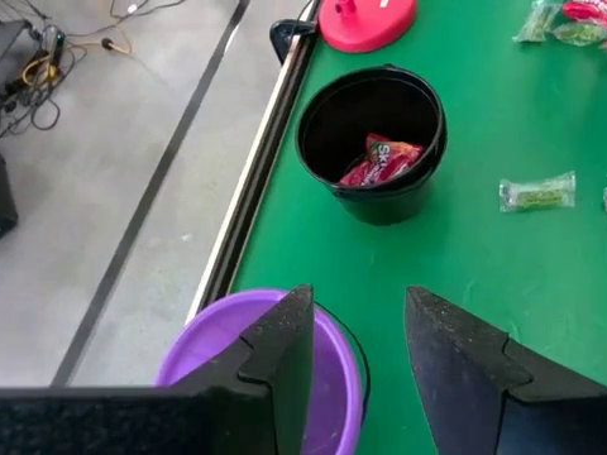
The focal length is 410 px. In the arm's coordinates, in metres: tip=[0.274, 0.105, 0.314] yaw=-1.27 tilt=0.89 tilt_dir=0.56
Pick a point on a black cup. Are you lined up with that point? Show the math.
Black cup: pixel (380, 100)
Spot straight below the gripper: (440, 411)
Gap right in the image ~ -0.017 m
Gap up in the image ~ 0.310 m
Image right, in the arm's axes = (cos(yaw), sin(yaw)) = (cos(-1.27), sin(-1.27)) = (0.296, -0.955)
Image up, in the arm's axes = (-sin(yaw), cos(yaw)) = (0.955, 0.296)
Move = gap right * image right + gap up * image up = -0.017 * (0.296, -0.955) + 0.310 * (0.955, 0.296) = (0.291, 0.108) m
New position = tip + move = (0.274, 0.105) + (0.291, 0.108) = (0.565, 0.213) m
Distance to move = sqrt(0.291**2 + 0.108**2) = 0.310 m
Lined up (within 0.02 m)? 0.310 >= 0.02, so no
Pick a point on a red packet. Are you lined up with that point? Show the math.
Red packet: pixel (391, 157)
Spot straight below the gripper: (440, 411)
Gap right in the image ~ -0.015 m
Gap up in the image ~ 0.258 m
Image right, in the arm's axes = (cos(yaw), sin(yaw)) = (cos(-1.27), sin(-1.27)) = (0.296, -0.955)
Image up, in the arm's axes = (-sin(yaw), cos(yaw)) = (0.955, 0.296)
Move = gap right * image right + gap up * image up = -0.015 * (0.296, -0.955) + 0.258 * (0.955, 0.296) = (0.242, 0.091) m
New position = tip + move = (0.274, 0.105) + (0.242, 0.091) = (0.516, 0.196) m
Distance to move = sqrt(0.242**2 + 0.091**2) = 0.259 m
Lined up (within 0.02 m)? 0.259 >= 0.02, so no
